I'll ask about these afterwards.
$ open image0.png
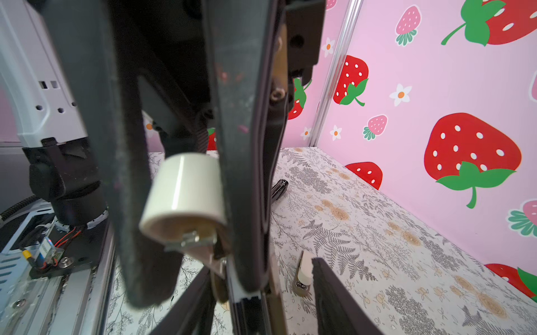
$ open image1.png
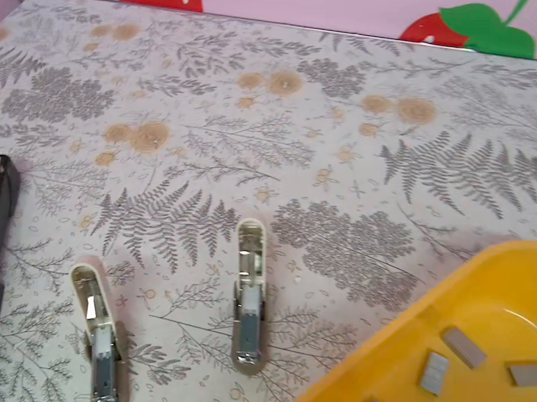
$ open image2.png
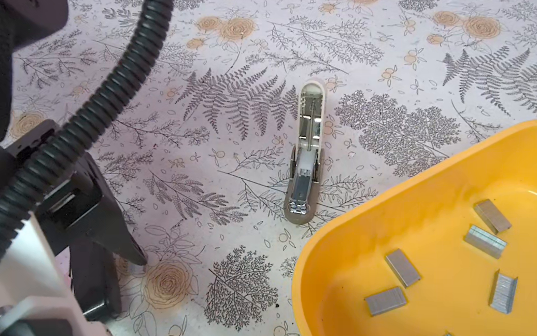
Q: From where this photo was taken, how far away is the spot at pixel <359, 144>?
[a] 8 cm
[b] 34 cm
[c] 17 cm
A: [b]
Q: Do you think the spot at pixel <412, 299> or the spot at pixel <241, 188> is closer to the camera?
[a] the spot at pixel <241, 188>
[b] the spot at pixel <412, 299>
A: [b]
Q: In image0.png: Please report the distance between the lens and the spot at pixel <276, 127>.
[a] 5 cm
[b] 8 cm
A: [b]
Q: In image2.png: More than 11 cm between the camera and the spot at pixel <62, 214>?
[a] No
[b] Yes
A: [b]
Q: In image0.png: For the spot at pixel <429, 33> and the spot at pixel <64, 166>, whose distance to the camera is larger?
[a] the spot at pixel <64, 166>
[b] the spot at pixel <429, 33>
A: [b]
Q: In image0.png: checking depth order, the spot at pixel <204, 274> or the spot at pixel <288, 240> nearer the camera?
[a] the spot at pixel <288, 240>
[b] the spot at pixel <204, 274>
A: [b]
